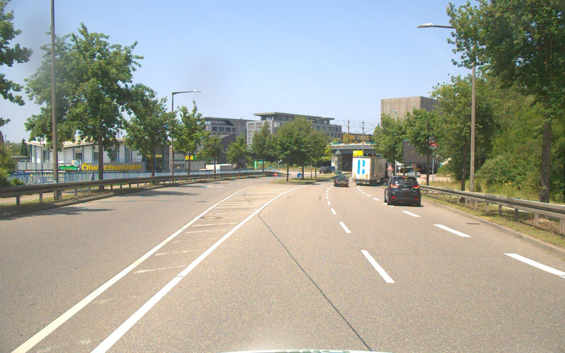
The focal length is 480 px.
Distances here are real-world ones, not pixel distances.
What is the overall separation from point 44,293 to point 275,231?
7506 millimetres

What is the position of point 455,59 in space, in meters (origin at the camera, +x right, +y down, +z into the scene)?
(5.68, -3.66, 16.00)

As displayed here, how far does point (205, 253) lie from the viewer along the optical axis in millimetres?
9115

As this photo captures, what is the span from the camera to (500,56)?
14.0 m

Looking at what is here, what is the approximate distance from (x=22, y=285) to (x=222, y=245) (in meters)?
4.55

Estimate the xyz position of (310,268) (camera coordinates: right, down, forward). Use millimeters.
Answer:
(380, 1495, 7894)

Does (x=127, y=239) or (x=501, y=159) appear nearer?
(x=127, y=239)

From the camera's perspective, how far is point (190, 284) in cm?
659

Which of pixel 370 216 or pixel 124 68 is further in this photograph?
pixel 124 68

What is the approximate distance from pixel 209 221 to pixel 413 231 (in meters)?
6.28

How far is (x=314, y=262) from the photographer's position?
8.36 m

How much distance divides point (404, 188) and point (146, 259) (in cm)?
1860

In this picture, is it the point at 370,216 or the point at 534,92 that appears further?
the point at 370,216

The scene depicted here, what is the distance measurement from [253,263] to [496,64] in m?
10.0

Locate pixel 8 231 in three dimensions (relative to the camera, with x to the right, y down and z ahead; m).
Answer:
(-6.79, 1.35, 11.60)

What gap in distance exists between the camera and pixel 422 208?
23464 mm

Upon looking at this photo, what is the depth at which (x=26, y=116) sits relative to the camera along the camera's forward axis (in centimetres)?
2643

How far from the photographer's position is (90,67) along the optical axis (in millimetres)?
26342

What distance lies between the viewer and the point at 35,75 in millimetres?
25754

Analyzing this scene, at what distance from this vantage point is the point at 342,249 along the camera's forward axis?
9903 mm

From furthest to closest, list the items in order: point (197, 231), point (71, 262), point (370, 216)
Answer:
point (370, 216), point (197, 231), point (71, 262)

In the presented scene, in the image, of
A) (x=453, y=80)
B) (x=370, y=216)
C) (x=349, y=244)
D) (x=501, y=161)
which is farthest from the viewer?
(x=501, y=161)

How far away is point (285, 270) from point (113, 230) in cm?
655
